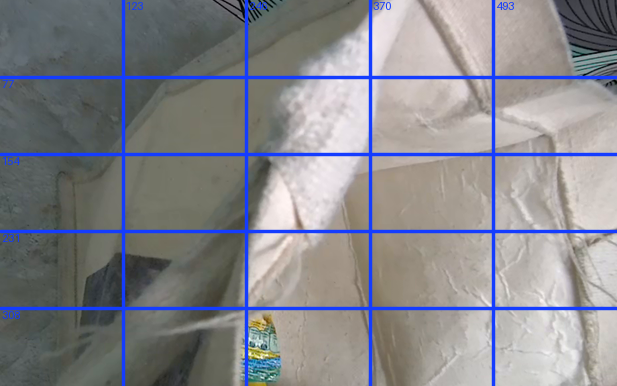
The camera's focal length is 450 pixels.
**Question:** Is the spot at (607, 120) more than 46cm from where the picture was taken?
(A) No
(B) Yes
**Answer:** A

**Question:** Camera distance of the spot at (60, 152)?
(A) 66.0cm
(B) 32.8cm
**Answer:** B

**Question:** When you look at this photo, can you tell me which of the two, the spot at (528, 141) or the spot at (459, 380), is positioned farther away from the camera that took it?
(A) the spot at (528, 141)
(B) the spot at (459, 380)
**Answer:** B

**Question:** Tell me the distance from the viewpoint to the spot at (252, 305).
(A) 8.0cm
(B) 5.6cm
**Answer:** A

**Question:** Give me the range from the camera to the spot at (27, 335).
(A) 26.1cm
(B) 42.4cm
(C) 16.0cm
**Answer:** A

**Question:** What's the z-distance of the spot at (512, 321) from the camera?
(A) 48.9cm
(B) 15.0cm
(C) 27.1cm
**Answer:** C

